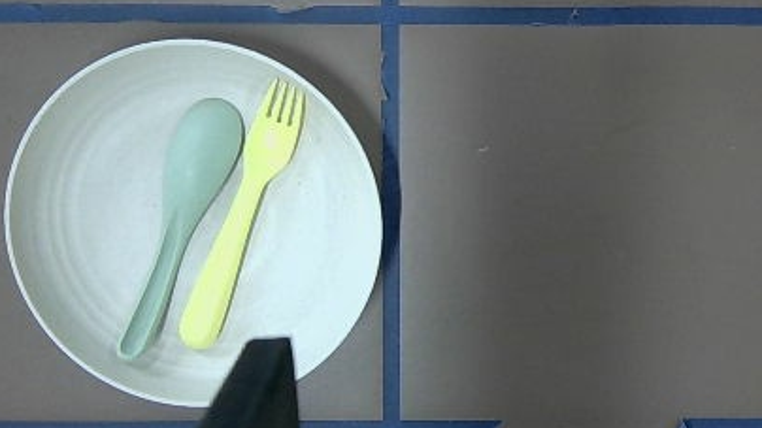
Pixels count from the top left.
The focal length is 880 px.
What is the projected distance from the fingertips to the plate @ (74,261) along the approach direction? 31.3 centimeters
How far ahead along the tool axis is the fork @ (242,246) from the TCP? 30.9 centimeters
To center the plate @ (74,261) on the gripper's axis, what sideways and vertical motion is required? 25.2 centimeters left / 9.3 centimeters down
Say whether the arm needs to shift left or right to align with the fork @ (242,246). left
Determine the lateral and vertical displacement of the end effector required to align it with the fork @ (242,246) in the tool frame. 15.6 centimeters left / 8.2 centimeters down
